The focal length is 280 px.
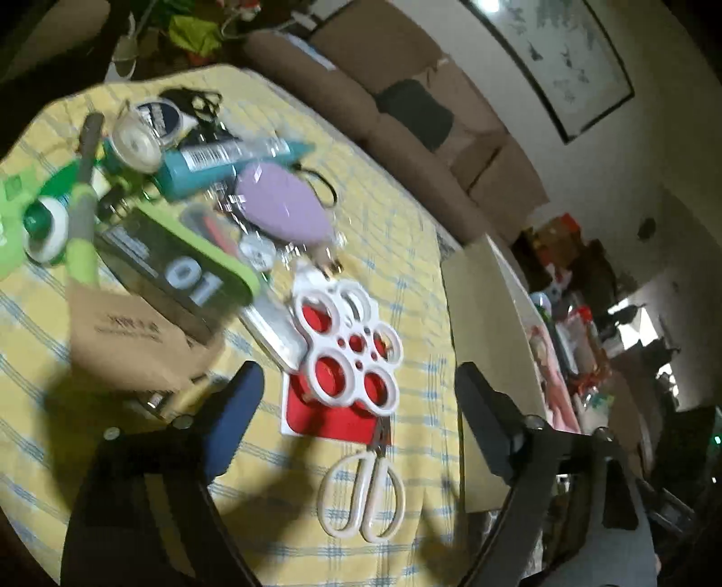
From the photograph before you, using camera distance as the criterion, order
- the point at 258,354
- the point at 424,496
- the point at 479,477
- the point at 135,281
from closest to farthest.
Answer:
1. the point at 135,281
2. the point at 258,354
3. the point at 424,496
4. the point at 479,477

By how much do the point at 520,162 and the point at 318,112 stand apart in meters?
1.27

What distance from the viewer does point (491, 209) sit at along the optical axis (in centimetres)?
151.3

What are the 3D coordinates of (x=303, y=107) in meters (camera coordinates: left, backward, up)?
(0.103, -0.425, 0.337)

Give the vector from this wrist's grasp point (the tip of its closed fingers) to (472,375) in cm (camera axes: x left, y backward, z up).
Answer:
(-4.2, 3.6, 0.3)

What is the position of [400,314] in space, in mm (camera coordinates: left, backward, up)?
(-42, -287, -24)

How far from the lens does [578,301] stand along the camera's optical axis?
2.350 ft

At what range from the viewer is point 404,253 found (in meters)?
0.38

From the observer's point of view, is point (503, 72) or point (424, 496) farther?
point (503, 72)

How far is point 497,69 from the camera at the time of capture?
1.14 m

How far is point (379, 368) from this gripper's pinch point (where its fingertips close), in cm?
9.3

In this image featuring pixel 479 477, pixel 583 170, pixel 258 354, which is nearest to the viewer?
pixel 258 354

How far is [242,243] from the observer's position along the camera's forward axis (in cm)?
18.2

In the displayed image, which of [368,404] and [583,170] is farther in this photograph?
[583,170]

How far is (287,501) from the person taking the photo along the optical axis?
0.397 feet

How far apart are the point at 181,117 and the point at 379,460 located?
0.31m

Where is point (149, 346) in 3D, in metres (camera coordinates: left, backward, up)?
(0.091, -0.094, -0.024)

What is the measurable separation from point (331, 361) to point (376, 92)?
56.10 inches

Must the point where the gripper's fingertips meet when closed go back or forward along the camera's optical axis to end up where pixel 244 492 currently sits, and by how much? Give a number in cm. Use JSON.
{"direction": "back", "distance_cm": 2.2}

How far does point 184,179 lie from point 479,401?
0.21 m

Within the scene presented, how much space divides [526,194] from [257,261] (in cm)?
183.3

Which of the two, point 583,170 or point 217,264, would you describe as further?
point 583,170

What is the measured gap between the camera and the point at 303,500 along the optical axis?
128 mm

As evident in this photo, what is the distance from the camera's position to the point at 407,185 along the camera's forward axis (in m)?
0.99

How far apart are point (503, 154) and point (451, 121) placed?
16.31 inches

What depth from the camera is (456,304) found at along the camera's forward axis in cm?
39.6

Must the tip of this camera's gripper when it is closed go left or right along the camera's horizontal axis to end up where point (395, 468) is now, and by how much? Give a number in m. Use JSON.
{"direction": "right", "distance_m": 0.028}
